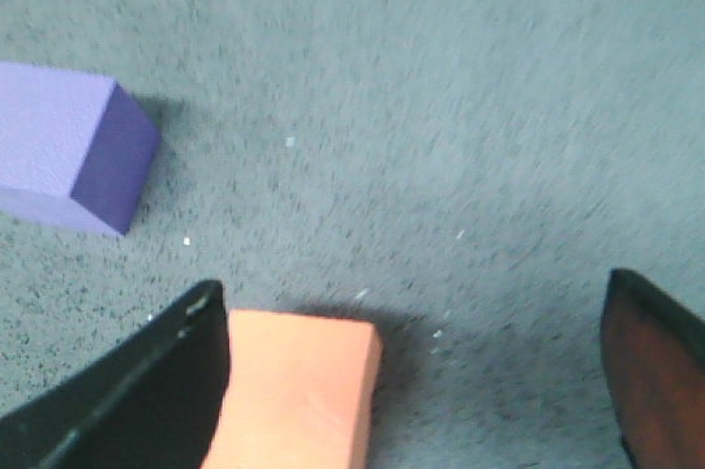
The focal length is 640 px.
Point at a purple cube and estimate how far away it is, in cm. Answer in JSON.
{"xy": [65, 164], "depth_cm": 28.6}
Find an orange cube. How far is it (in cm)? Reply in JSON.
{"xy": [297, 390], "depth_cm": 24.8}
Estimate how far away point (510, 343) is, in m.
0.313
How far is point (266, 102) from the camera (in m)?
0.370
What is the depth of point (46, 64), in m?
0.379
